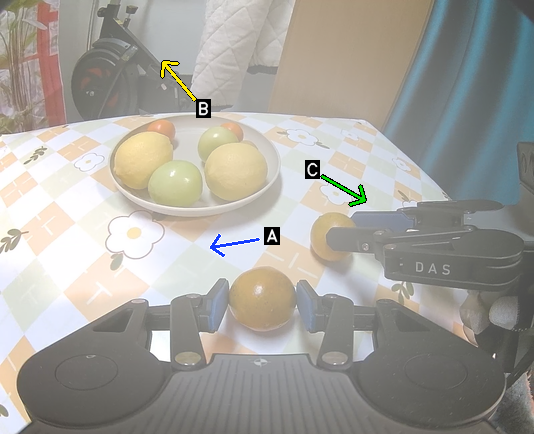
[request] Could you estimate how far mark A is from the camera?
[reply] 21.4 cm
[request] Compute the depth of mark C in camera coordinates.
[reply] 30.4 cm
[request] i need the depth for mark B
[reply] 104.6 cm
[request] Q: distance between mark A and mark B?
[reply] 130.5 cm
